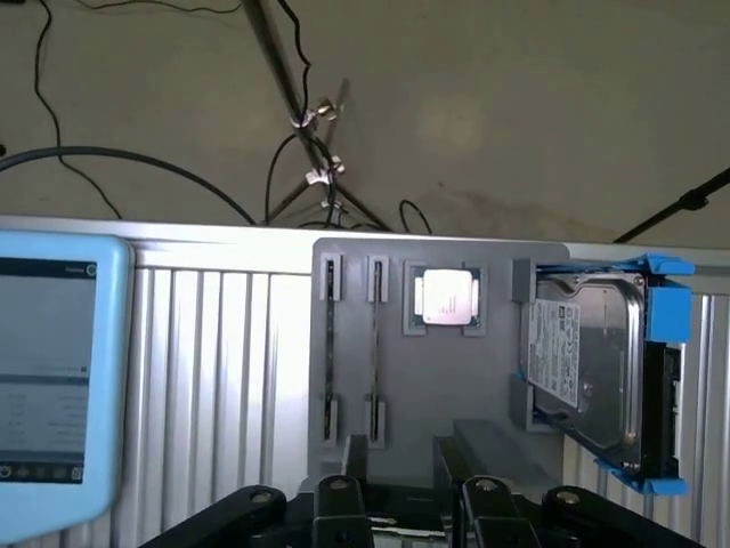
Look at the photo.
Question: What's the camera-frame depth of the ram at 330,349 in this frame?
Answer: Roughly 36 centimeters

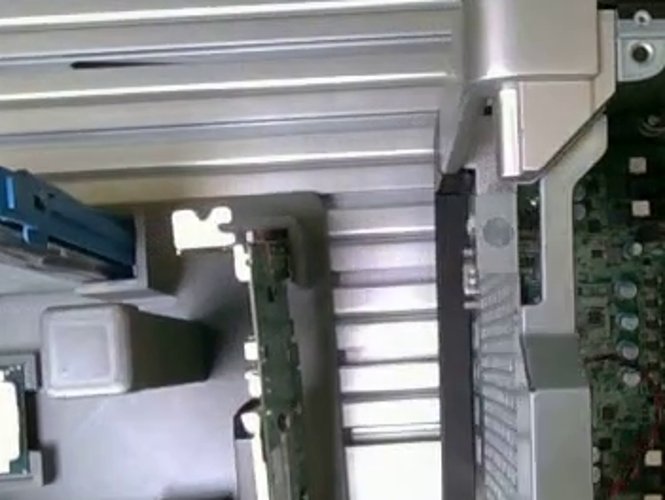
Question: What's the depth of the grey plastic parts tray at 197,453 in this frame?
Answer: Roughly 37 centimeters

